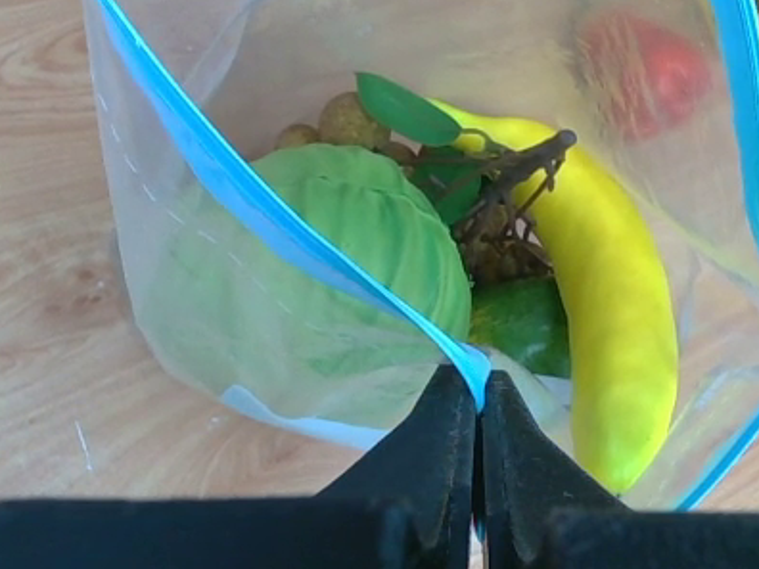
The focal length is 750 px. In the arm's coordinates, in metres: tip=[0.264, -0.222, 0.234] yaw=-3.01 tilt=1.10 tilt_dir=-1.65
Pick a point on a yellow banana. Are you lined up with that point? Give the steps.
Yellow banana: at (598, 244)
Going straight down, the gripper lands at: (301, 405)
Gap right in the picture ≈ 0.068 m
Gap up in the picture ≈ 0.051 m
Picture right, in the arm's axes = (cos(yaw), sin(yaw)) = (cos(-3.01), sin(-3.01)) = (-0.991, -0.131)
Picture up, in the arm's axes = (-sin(yaw), cos(yaw)) = (0.131, -0.991)
Move = gap right × picture right + gap up × picture up = 0.068 × (-0.991, -0.131) + 0.051 × (0.131, -0.991) = (-0.061, -0.059) m
Goal = tip + move = (0.264, -0.222) + (-0.061, -0.059) = (0.203, -0.281) m
Length of the move = √((-0.061)² + (-0.059)²) = 0.085 m
Lined up (within 0.02 m)? 0.085 ≥ 0.02, so no
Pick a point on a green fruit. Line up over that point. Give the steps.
Green fruit: at (518, 318)
Going straight down, the gripper lands at: (301, 405)
Gap right in the picture ≈ 0.053 m
Gap up in the picture ≈ 0.029 m
Picture right, in the arm's axes = (cos(yaw), sin(yaw)) = (cos(-3.01), sin(-3.01)) = (-0.991, -0.131)
Picture up, in the arm's axes = (-sin(yaw), cos(yaw)) = (0.131, -0.991)
Move = gap right × picture right + gap up × picture up = 0.053 × (-0.991, -0.131) + 0.029 × (0.131, -0.991) = (-0.049, -0.036) m
Goal = tip + move = (0.264, -0.222) + (-0.049, -0.036) = (0.215, -0.258) m
Length of the move = √((-0.049)² + (-0.036)²) = 0.061 m
Lined up to begin with (within 0.02 m)? 0.061 ≥ 0.02, so no
